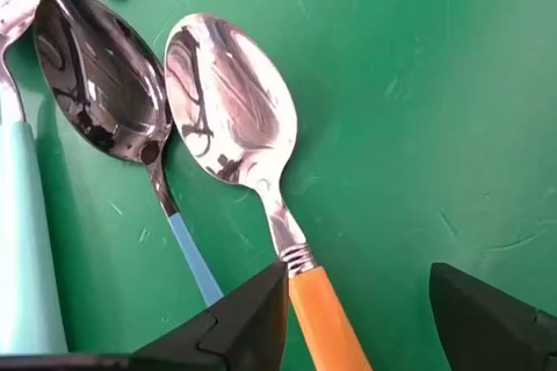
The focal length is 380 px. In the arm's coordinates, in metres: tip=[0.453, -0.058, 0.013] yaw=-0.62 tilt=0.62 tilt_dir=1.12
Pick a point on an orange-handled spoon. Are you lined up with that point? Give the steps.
Orange-handled spoon: pixel (255, 174)
Spot straight below the gripper: (362, 281)
Error right in the picture ≈ -0.035 m
Error up in the picture ≈ 0.035 m
Picture right, in the arm's axes = (cos(yaw), sin(yaw)) = (cos(-0.62), sin(-0.62)) = (0.814, -0.581)
Picture up, in the arm's axes = (-sin(yaw), cos(yaw)) = (0.581, 0.814)
Move = error right * picture right + error up * picture up = -0.035 * (0.814, -0.581) + 0.035 * (0.581, 0.814) = (-0.008, 0.049) m
New position = tip + move = (0.453, -0.058) + (-0.008, 0.049) = (0.445, -0.009) m
Length of the move = sqrt((-0.008)^2 + 0.049^2) = 0.050 m
Lined up (within 0.02 m)? 0.050 >= 0.02, so no
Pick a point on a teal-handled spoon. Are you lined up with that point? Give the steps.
Teal-handled spoon: pixel (15, 233)
Spot straight below the gripper: (362, 281)
Error right in the picture ≈ -0.126 m
Error up in the picture ≈ 0.018 m
Picture right, in the arm's axes = (cos(yaw), sin(yaw)) = (cos(-0.62), sin(-0.62)) = (0.814, -0.581)
Picture up, in the arm's axes = (-sin(yaw), cos(yaw)) = (0.581, 0.814)
Move = error right * picture right + error up * picture up = -0.126 * (0.814, -0.581) + 0.018 * (0.581, 0.814) = (-0.092, 0.088) m
New position = tip + move = (0.453, -0.058) + (-0.092, 0.088) = (0.361, 0.030) m
Length of the move = sqrt((-0.092)^2 + 0.088^2) = 0.127 m
Lined up (within 0.02 m)? 0.127 >= 0.02, so no
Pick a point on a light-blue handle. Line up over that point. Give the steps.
Light-blue handle: pixel (194, 257)
Spot straight below the gripper: (362, 281)
Error right in the picture ≈ -0.059 m
Error up in the picture ≈ 0.010 m
Picture right, in the arm's axes = (cos(yaw), sin(yaw)) = (cos(-0.62), sin(-0.62)) = (0.814, -0.581)
Picture up, in the arm's axes = (-sin(yaw), cos(yaw)) = (0.581, 0.814)
Move = error right * picture right + error up * picture up = -0.059 * (0.814, -0.581) + 0.010 * (0.581, 0.814) = (-0.042, 0.042) m
New position = tip + move = (0.453, -0.058) + (-0.042, 0.042) = (0.411, -0.016) m
Length of the move = sqrt((-0.042)^2 + 0.042^2) = 0.059 m
Already lined up (within 0.02 m)? 0.059 >= 0.02, so no
